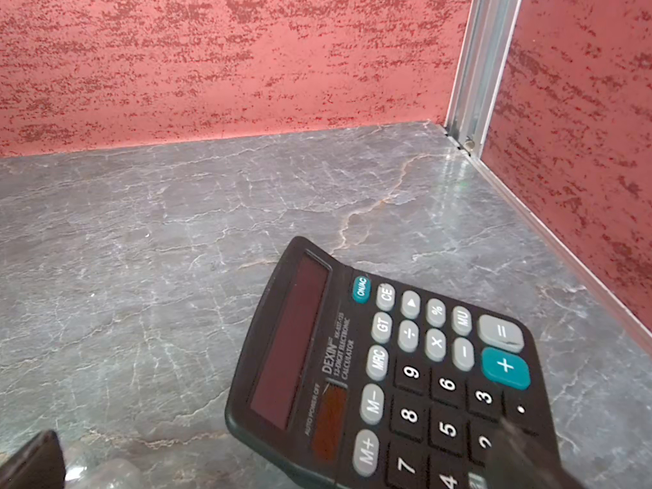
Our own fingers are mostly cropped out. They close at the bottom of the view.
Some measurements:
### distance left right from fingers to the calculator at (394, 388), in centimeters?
Right 5.9cm

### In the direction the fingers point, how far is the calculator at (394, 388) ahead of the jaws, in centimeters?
8.8cm

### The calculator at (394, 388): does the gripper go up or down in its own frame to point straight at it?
Down

